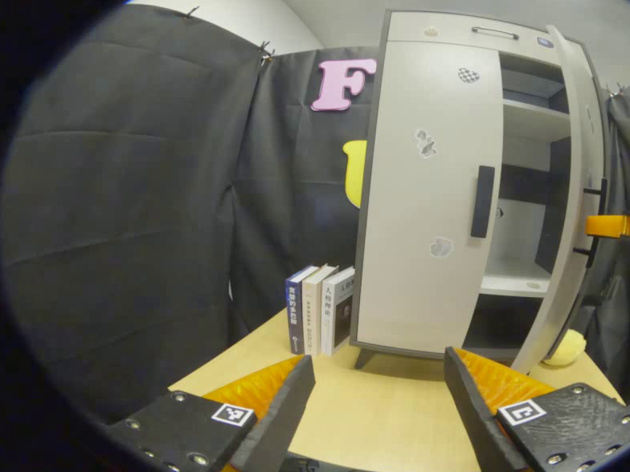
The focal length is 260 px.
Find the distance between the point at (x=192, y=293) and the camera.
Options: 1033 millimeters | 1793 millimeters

1033 millimeters

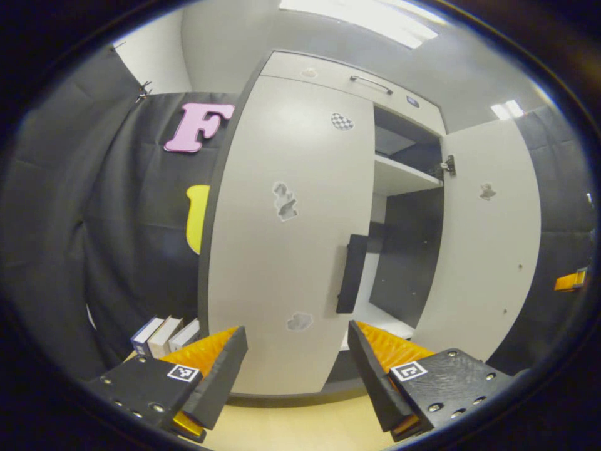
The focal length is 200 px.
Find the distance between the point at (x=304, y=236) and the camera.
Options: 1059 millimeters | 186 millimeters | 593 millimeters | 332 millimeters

332 millimeters

